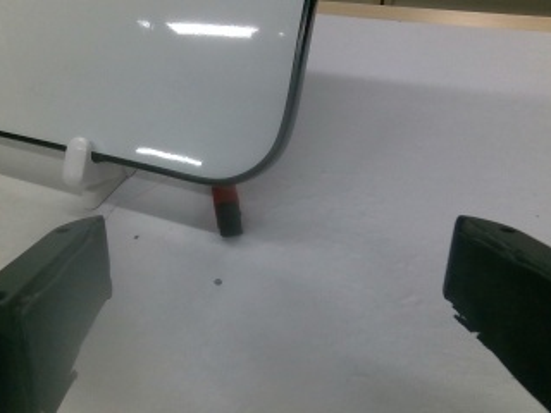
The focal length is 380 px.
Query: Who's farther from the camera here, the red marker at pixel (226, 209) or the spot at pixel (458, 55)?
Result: the spot at pixel (458, 55)
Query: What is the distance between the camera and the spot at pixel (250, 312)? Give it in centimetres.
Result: 14.2 cm
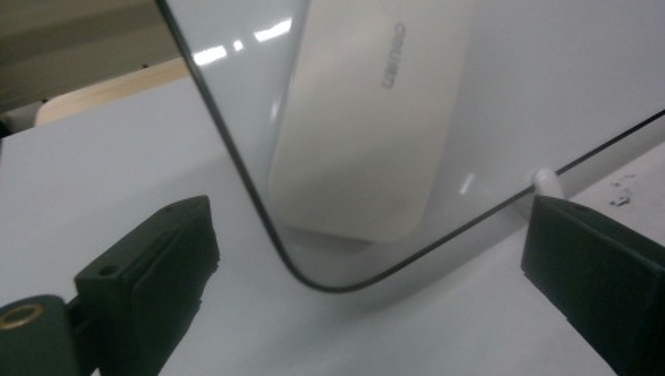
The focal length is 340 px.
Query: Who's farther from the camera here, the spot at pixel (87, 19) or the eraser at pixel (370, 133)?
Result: the spot at pixel (87, 19)
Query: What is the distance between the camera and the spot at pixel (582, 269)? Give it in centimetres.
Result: 7.4 cm
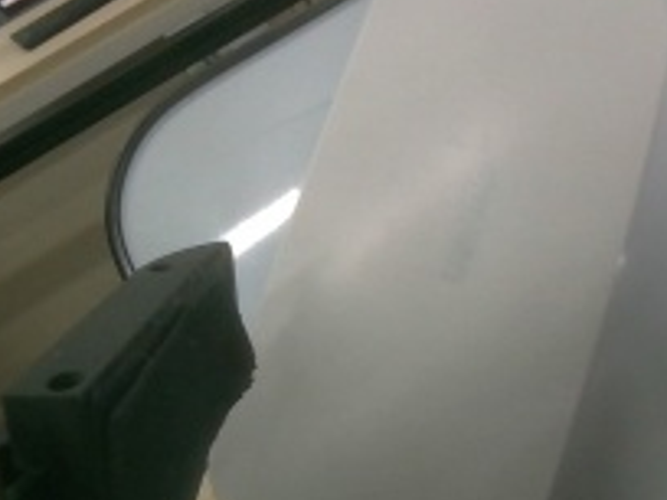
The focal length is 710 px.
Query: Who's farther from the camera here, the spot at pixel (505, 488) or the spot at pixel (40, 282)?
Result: the spot at pixel (40, 282)
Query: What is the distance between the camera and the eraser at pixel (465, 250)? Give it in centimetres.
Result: 14.3 cm
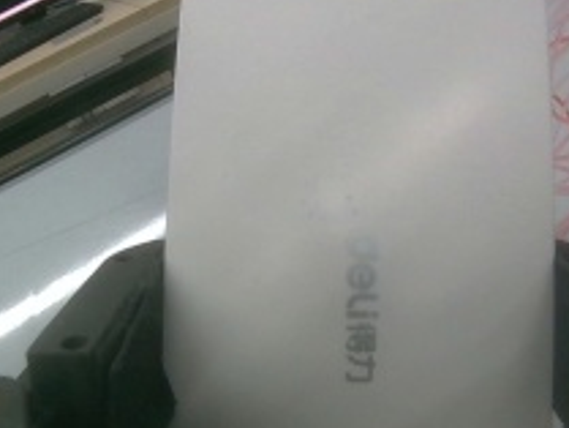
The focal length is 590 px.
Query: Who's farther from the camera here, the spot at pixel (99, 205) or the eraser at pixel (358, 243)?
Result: the spot at pixel (99, 205)
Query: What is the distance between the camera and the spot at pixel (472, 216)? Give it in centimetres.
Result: 9.0 cm
